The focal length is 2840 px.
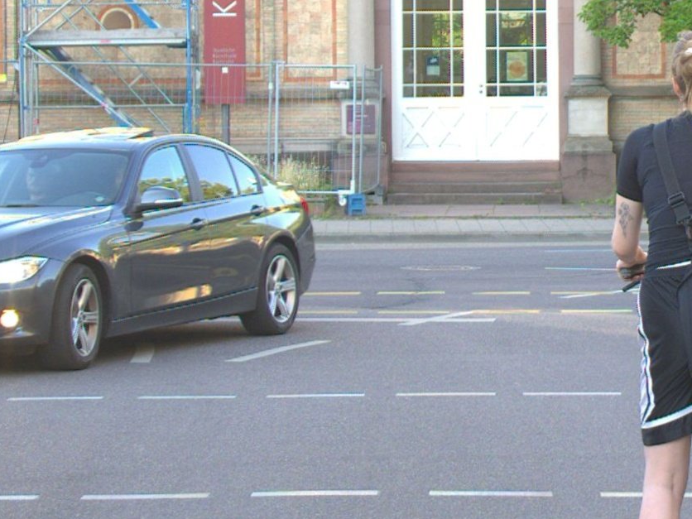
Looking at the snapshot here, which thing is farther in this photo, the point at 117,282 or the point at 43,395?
the point at 117,282

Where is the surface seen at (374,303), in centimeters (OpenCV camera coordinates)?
(23, 35, 2297)

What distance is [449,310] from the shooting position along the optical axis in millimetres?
22022

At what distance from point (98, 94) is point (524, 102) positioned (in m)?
6.74

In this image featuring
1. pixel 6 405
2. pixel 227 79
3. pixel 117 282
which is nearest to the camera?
pixel 6 405

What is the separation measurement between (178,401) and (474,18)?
30.0m

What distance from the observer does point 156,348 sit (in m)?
19.0

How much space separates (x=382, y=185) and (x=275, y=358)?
73.4 ft

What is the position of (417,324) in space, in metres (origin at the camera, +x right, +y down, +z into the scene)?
(0.53, 0.47, 20.98)

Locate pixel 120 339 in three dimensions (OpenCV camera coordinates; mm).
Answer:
(-1392, 491, 17687)

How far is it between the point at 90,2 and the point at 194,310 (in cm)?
2475

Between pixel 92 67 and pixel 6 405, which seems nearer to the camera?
pixel 6 405

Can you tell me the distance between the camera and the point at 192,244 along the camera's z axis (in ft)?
60.9

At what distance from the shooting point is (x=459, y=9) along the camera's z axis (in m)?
45.0

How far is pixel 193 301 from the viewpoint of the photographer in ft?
61.1

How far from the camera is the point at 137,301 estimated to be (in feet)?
58.8

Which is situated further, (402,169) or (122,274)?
(402,169)

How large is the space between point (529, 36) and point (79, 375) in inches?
1118

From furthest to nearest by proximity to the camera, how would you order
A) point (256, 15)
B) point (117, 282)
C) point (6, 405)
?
point (256, 15), point (117, 282), point (6, 405)

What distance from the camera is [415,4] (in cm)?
4485

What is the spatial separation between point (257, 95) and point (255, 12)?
122 cm

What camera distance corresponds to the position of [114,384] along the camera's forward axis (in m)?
16.6

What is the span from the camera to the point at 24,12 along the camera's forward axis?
45085mm
